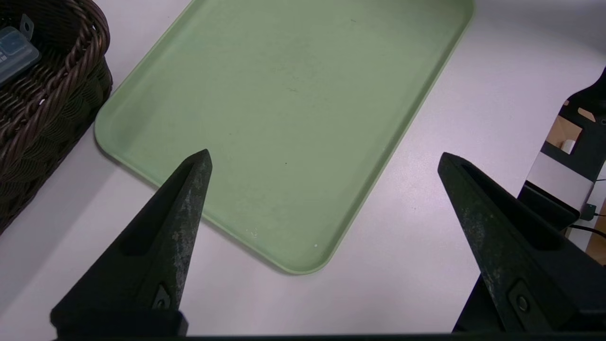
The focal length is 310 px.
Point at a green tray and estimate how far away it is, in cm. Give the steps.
Location: (282, 83)
Edges: (178, 17), (396, 146)
Size in pixels = sqrt((396 - 178)**2 + (146 - 17)**2) = 253 px
True size ~ 27.2 cm
Depth = focal length * true size / size in pixels = 310 * 27.2 / 253 = 33.3 cm
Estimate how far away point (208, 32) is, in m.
0.334
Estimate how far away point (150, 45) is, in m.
0.331
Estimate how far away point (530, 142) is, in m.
0.339
